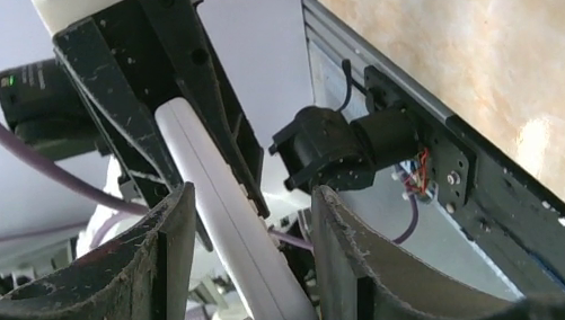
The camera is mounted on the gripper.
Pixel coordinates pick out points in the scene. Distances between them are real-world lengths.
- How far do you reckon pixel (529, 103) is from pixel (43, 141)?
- Approximately 0.342 m.
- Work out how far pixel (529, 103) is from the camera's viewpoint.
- It's 0.364 m away.
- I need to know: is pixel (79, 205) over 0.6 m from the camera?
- yep
